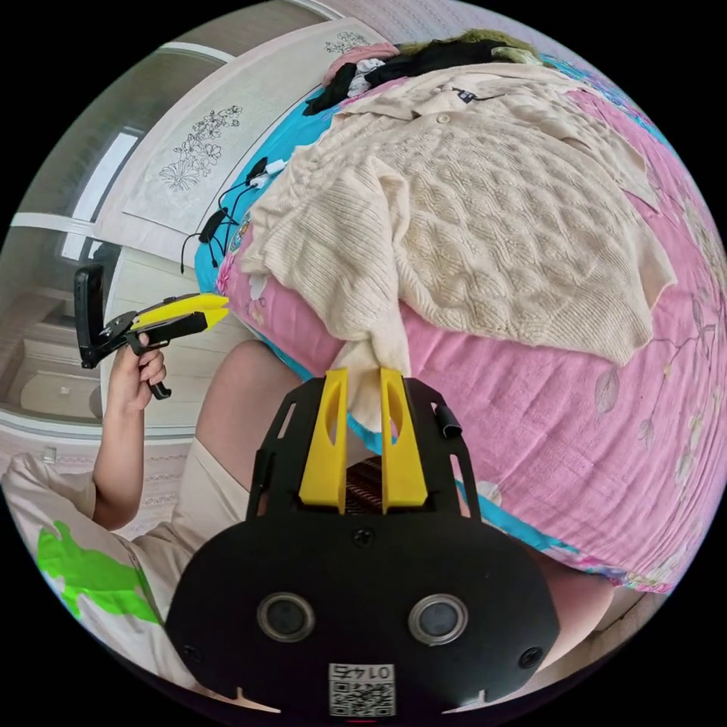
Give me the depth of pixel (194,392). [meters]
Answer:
0.894 meters.
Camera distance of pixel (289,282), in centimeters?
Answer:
19.8 centimeters.
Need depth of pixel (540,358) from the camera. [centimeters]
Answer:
10.2 centimeters.
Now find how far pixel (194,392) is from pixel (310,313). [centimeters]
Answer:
107.8 centimeters.
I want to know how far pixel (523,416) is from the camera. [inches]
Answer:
4.2 inches.
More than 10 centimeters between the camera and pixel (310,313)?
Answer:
Yes.
